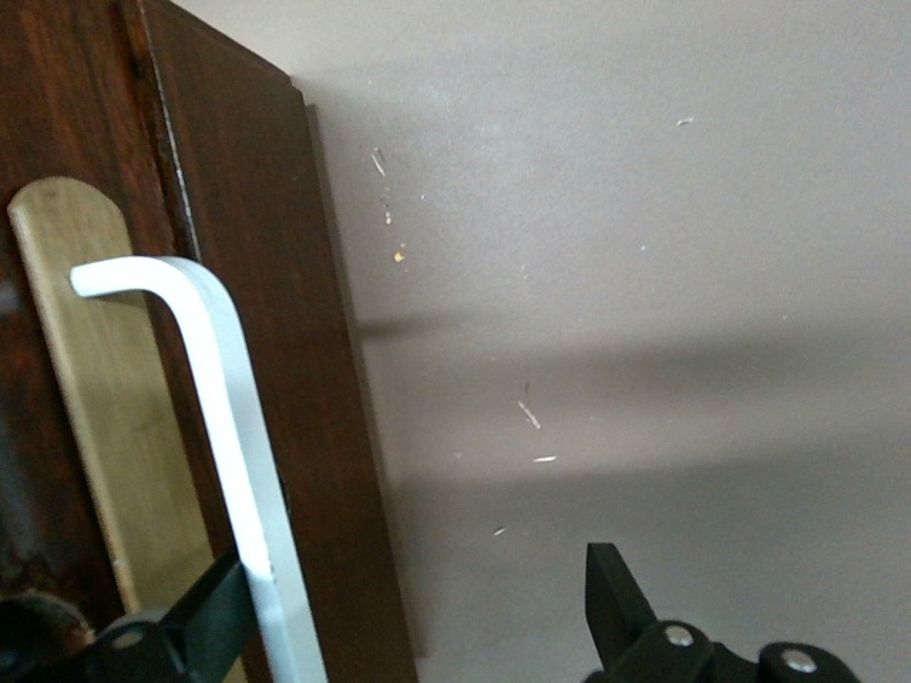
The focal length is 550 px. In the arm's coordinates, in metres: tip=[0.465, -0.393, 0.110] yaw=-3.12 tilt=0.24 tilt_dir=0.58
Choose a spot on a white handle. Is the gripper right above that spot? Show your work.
White handle: pixel (194, 295)
Spot straight below the gripper: (485, 424)
Error right in the image ≈ -0.041 m
Error up in the image ≈ 0.082 m
Image right, in the arm's axes = (cos(yaw), sin(yaw)) = (cos(-3.12), sin(-3.12)) = (-1.000, -0.022)
Image up, in the arm's axes = (-sin(yaw), cos(yaw)) = (0.022, -1.000)
Move = error right * image right + error up * image up = -0.041 * (-1.000, -0.022) + 0.082 * (0.022, -1.000) = (0.043, -0.081) m
New position = tip + move = (0.465, -0.393) + (0.043, -0.081) = (0.508, -0.474) m
Distance to move = sqrt(0.043^2 + (-0.081)^2) = 0.092 m
Lined up (within 0.02 m)? 0.092 >= 0.02, so no
